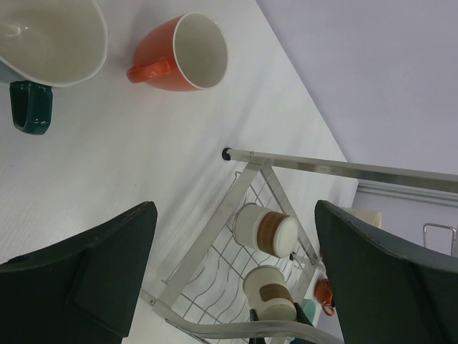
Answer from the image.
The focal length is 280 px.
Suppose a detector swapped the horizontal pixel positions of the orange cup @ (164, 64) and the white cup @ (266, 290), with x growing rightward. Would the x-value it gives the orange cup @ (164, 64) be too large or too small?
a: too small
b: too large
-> b: too large
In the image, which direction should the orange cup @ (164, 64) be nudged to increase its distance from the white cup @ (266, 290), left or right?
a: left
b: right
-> a: left
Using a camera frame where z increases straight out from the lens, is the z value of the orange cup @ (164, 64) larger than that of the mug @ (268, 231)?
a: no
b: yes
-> a: no
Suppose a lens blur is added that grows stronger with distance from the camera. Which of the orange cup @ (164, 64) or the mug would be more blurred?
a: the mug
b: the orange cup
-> a: the mug
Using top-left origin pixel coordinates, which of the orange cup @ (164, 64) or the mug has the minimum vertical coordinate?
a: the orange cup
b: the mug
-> a: the orange cup
